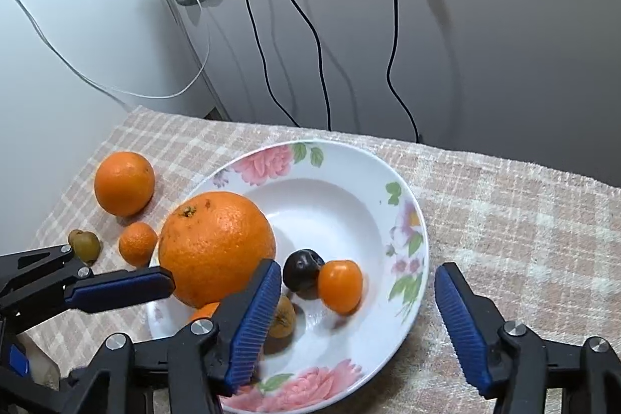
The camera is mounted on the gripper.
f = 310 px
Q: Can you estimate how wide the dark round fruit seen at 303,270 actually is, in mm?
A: Approximately 20 mm
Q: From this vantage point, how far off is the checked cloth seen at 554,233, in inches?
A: Approximately 6.6 in
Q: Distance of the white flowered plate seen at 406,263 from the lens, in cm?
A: Approximately 15.0 cm
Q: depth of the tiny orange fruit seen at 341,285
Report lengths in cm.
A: Approximately 15.3 cm
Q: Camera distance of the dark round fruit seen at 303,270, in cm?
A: Approximately 16.3 cm
